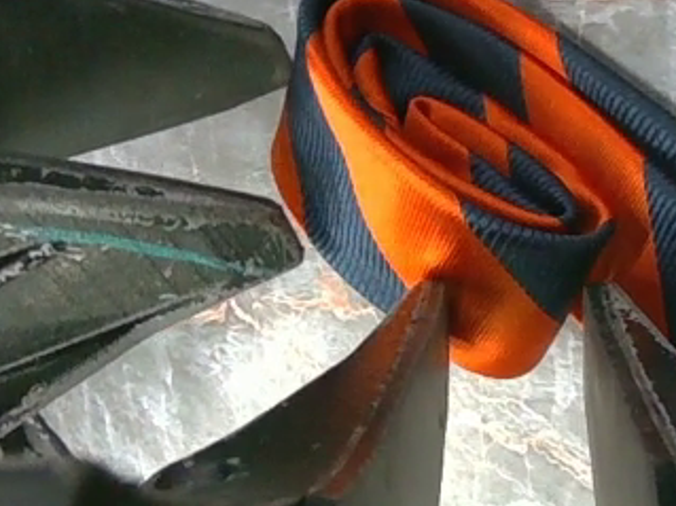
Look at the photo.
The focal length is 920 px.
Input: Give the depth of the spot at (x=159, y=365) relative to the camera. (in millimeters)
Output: I'd say 287 millimeters.
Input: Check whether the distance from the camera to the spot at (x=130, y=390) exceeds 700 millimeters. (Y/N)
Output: N.
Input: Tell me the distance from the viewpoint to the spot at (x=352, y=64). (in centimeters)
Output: 14.9 centimeters, roughly.
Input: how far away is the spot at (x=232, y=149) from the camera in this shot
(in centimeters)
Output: Approximately 23.4 centimeters.
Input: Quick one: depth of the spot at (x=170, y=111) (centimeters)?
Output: Roughly 19.6 centimeters from the viewpoint.
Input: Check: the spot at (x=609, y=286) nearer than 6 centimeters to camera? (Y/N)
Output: N.
